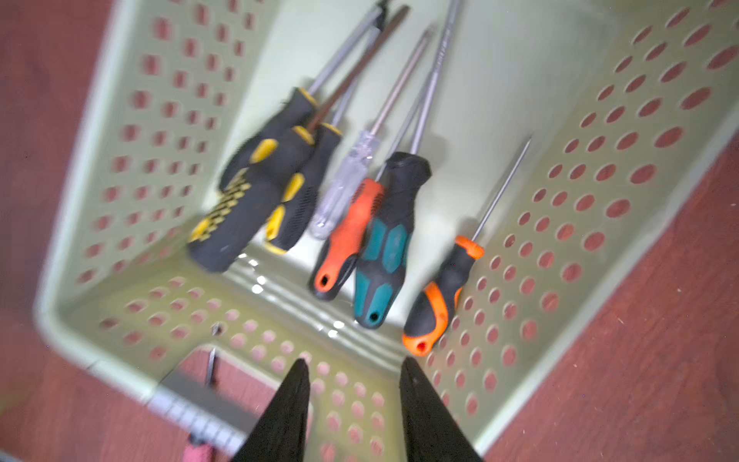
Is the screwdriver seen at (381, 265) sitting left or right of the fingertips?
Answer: right
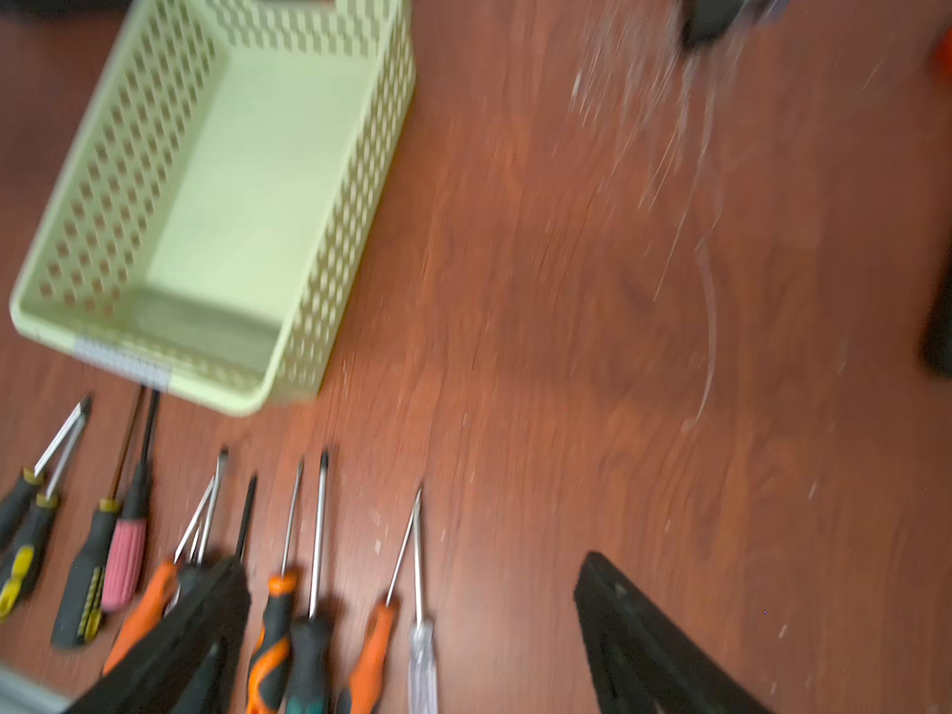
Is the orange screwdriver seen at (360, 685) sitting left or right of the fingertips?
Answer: left
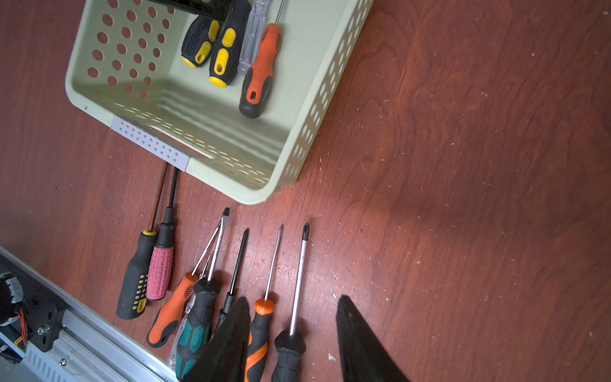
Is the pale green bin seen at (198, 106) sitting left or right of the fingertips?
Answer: left
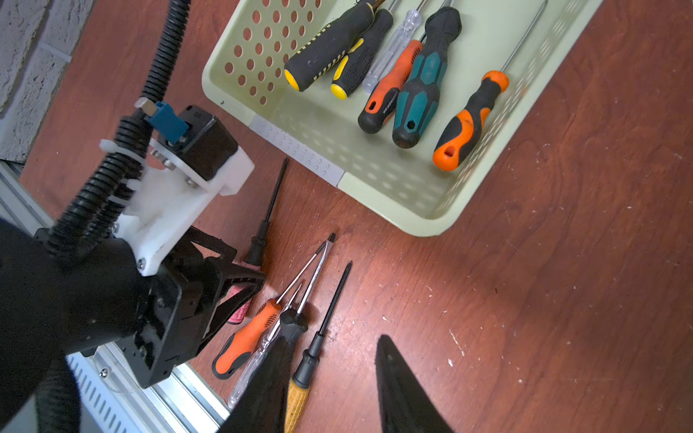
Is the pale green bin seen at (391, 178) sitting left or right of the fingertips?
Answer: right
